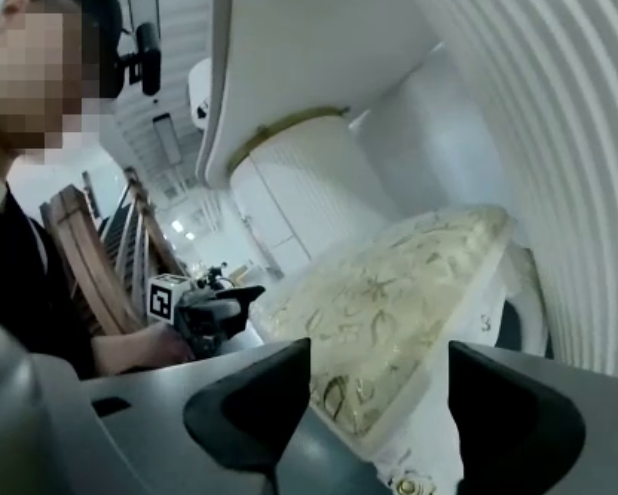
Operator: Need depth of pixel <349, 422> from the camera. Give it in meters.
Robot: 0.103 meters
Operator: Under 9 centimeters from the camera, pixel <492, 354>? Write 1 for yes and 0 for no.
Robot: 1
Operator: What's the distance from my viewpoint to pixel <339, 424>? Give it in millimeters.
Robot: 106 millimeters
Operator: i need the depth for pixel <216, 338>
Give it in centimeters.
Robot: 39.4 centimeters
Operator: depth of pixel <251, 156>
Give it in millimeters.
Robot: 504 millimeters
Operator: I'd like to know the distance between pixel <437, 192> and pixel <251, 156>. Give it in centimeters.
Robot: 45.2 centimeters
